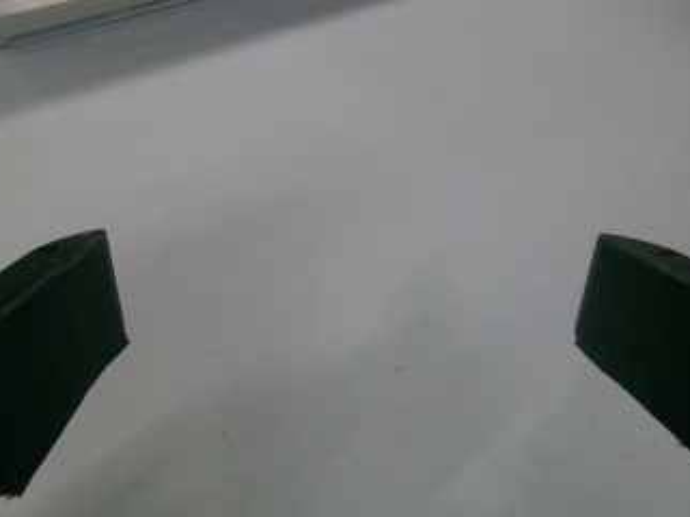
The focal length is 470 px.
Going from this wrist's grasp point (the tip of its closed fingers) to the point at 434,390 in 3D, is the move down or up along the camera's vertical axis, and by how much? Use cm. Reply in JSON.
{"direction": "down", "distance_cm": 3.7}

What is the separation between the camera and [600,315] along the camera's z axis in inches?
3.51

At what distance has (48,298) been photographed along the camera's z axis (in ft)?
0.22

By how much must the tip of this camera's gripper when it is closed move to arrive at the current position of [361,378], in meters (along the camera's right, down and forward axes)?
(0.001, 0.033, 0.027)

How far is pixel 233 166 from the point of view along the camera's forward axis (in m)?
0.18

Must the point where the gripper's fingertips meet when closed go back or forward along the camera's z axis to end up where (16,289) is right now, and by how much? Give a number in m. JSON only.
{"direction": "back", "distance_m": 0.047}

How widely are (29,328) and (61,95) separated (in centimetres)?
16.5

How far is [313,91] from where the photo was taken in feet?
0.70

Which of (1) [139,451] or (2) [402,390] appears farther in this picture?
(2) [402,390]

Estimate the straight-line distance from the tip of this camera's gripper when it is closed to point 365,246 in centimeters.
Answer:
5.6

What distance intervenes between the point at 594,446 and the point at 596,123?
0.526ft

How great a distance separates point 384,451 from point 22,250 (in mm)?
129

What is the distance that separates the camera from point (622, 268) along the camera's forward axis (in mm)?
84

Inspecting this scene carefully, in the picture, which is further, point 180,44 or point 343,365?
point 180,44

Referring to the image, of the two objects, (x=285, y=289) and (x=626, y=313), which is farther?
(x=285, y=289)

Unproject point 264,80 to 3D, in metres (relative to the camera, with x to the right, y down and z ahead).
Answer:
(-0.038, -0.082, 0.214)

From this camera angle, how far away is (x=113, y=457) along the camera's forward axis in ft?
0.38

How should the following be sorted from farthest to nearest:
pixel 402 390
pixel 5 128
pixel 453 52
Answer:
1. pixel 453 52
2. pixel 5 128
3. pixel 402 390

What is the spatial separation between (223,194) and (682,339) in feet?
0.47

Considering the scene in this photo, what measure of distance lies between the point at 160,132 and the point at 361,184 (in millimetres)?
84

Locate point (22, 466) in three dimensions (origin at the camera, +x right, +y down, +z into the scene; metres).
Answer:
(-0.045, 0.029, 0.062)

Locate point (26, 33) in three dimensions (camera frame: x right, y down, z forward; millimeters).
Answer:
(-143, -101, 200)

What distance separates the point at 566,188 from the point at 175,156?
161 mm

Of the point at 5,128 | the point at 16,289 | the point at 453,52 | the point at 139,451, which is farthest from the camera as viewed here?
the point at 453,52

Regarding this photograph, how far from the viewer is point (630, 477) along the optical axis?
134 mm

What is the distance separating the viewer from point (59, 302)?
7.0 cm

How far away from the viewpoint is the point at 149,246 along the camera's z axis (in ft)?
0.50
